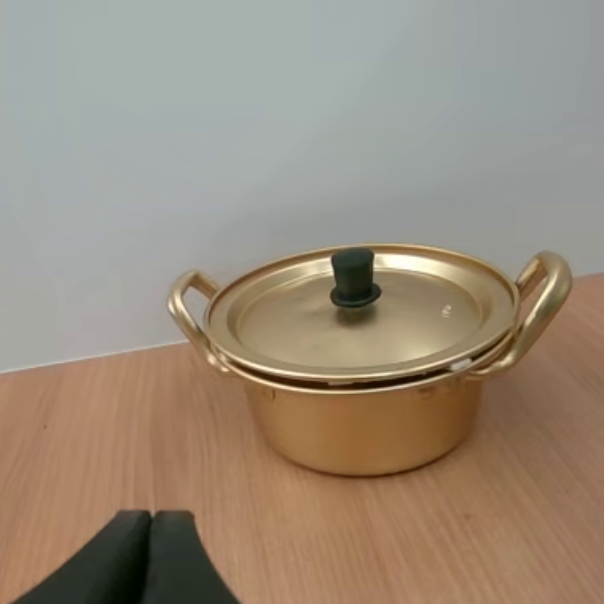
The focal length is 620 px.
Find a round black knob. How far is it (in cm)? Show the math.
Position in the image: (357, 290)
Opposite edges: (355, 247), (355, 306)
Size in the image = 306 - 247 = 59 px
Real size ~ 3.2 cm
Depth = focal length * real size / size in the image = 620 * 3.2 / 59 = 33.6 cm
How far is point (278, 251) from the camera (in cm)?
47.2
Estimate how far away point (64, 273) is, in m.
0.475
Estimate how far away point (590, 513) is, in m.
0.285
